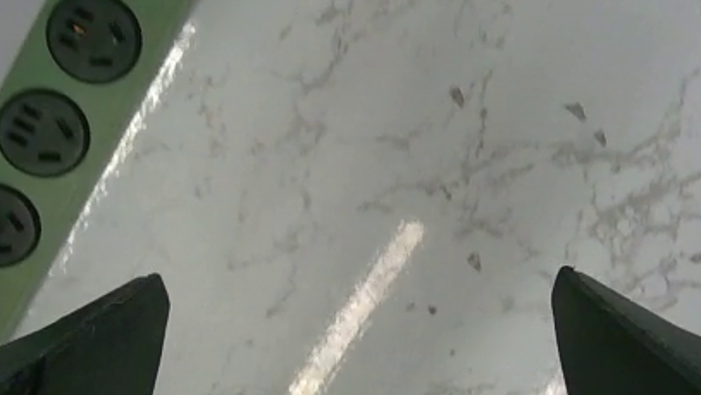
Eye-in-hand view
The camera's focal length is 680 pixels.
<question>Would a small leftward shift of the gripper, as seen by the wrist camera, take it away from or toward the power strip?
[A] away from [B] toward</question>
<answer>B</answer>
<question>Which of the gripper's sides, left or right, faces away from the power strip from the wrist camera's view?
[A] right [B] left</question>
<answer>A</answer>
